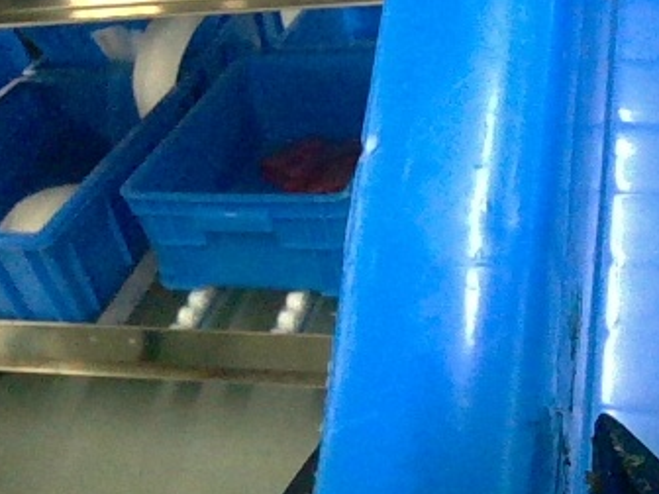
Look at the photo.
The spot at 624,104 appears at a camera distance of 22.9cm.
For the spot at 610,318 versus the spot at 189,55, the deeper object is the spot at 189,55.
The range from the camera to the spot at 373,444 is 6.6cm.
